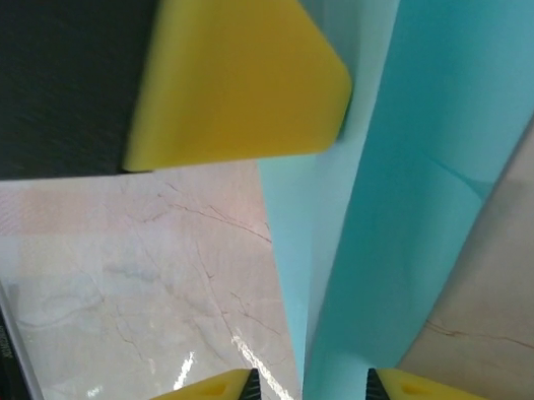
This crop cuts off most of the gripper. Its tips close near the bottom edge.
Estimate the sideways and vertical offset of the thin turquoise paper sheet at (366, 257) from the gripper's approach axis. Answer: right by 0.013 m, up by 0.025 m
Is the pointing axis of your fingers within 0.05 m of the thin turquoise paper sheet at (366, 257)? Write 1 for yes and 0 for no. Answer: 1
